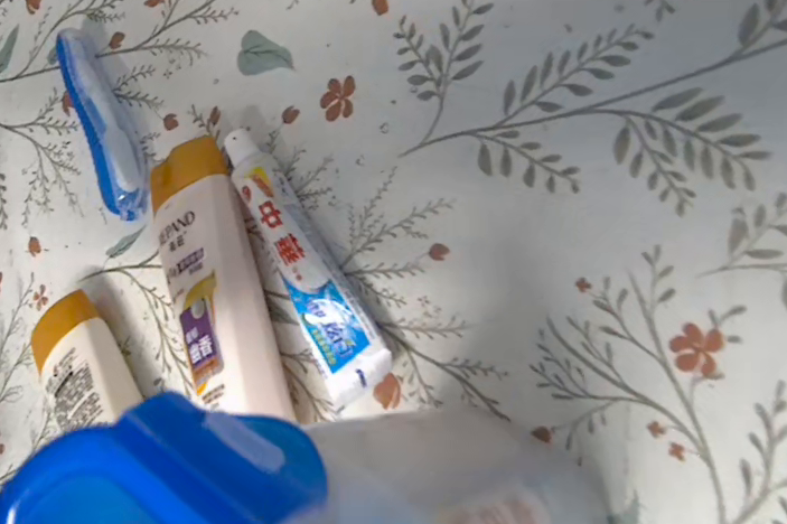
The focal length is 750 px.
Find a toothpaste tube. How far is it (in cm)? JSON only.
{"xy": [354, 359], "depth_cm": 25.7}
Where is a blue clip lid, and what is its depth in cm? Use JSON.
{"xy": [130, 514], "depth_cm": 11.8}
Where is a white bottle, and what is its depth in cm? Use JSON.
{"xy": [205, 252], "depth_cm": 28.4}
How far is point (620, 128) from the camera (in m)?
0.22
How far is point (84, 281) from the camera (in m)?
0.37
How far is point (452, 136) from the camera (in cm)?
25.8
